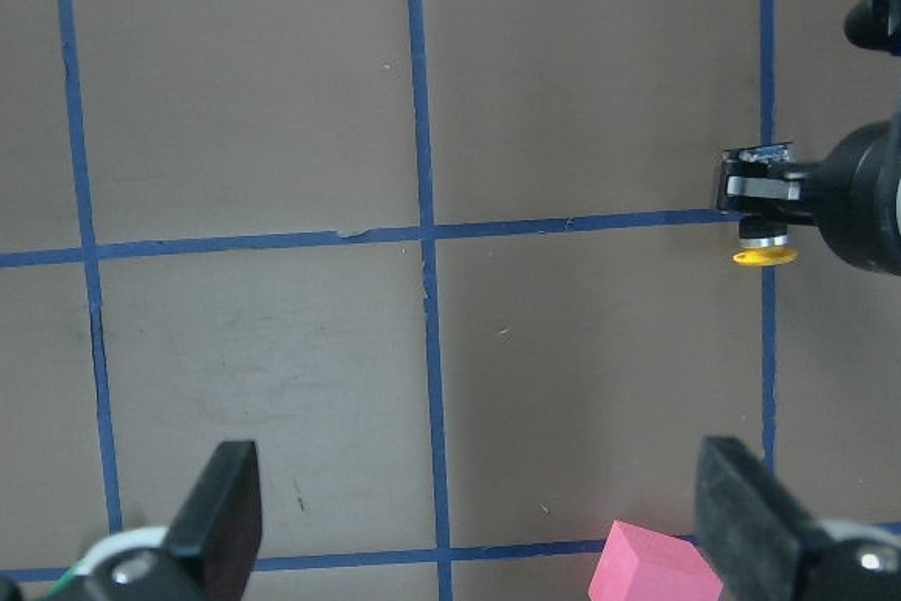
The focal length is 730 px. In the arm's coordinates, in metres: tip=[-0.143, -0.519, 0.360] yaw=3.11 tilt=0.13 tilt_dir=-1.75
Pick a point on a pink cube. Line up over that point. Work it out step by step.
Pink cube: pixel (653, 590)
Where the gripper would land: (444, 293)
Error right in the image ≈ 0.129 m
Error up in the image ≈ -0.184 m
Image right, in the arm's axes = (cos(yaw), sin(yaw)) = (cos(3.11), sin(3.11)) = (-1.000, 0.032)
Image up, in the arm's axes = (-sin(yaw), cos(yaw)) = (-0.032, -1.000)
Move = error right · image right + error up · image up = 0.129 · (-1.000, 0.032) + (-0.184) · (-0.032, -1.000) = (-0.123, 0.188) m
New position = tip + move = (-0.143, -0.519) + (-0.123, 0.188) = (-0.266, -0.331) m
Distance to move = √((-0.123)² + 0.188²) = 0.225 m
Already lined up (within 0.02 m)? 0.225 ≥ 0.02, so no
